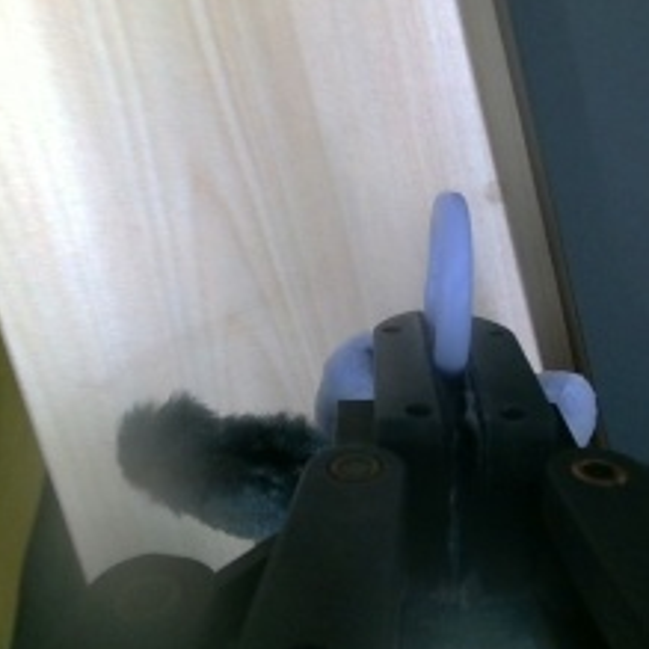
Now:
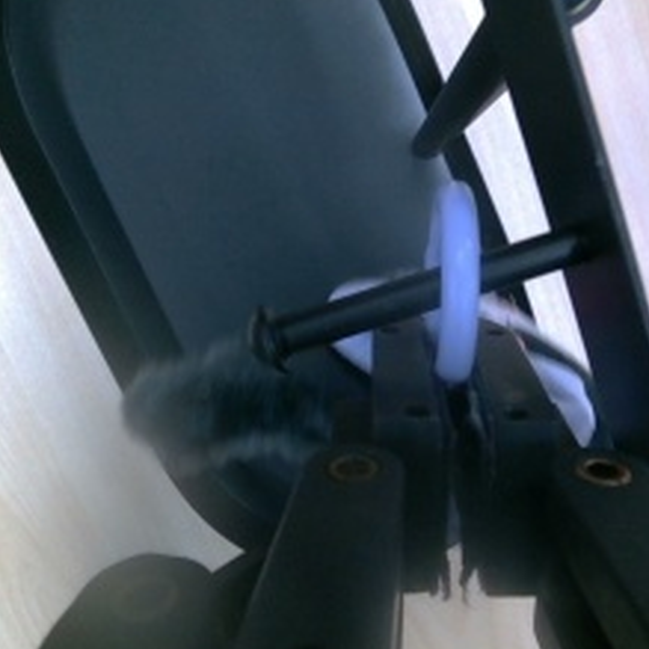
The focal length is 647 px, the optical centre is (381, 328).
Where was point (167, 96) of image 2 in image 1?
out of view
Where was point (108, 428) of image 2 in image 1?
hidden
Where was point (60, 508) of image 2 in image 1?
hidden
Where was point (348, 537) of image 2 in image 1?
on the gripper
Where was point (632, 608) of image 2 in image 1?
on the gripper
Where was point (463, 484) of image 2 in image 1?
on the gripper
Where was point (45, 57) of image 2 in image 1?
out of view
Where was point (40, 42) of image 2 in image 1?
out of view
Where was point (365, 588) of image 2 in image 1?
on the gripper
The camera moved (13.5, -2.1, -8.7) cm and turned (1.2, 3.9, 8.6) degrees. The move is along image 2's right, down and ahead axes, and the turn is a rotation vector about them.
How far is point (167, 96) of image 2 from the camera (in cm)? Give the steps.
Match in image 1: out of view, so can't triangulate
Estimated depth ≈ 25.0 cm
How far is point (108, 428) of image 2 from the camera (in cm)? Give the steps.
Match in image 1: hidden, so can't triangulate
Estimated depth ≈ 27.4 cm
